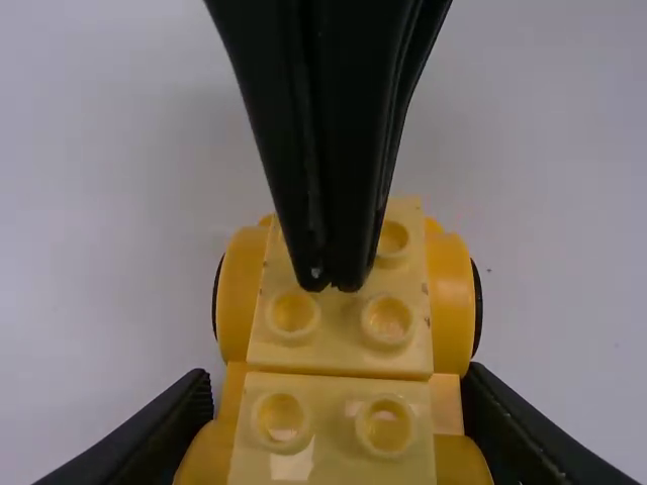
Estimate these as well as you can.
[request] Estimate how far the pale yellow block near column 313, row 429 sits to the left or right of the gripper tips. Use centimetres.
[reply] 0.3 cm to the left
